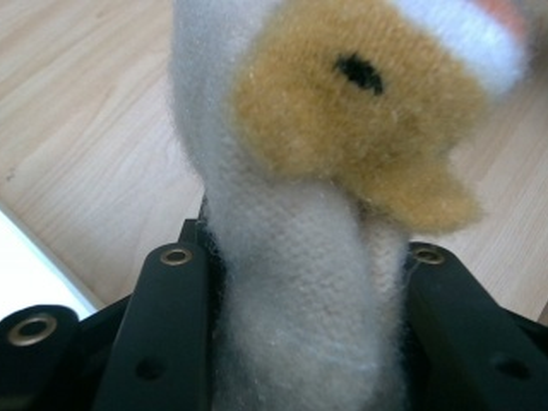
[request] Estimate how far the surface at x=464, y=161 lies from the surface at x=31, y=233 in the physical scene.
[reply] Somewhere around 0.327 meters.
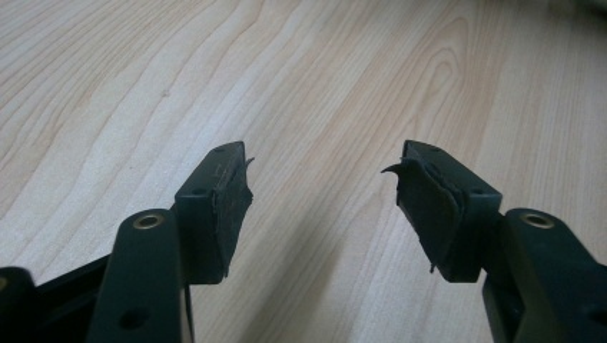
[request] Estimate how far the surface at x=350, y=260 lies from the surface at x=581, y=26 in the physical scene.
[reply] Somewhere around 0.267 meters.
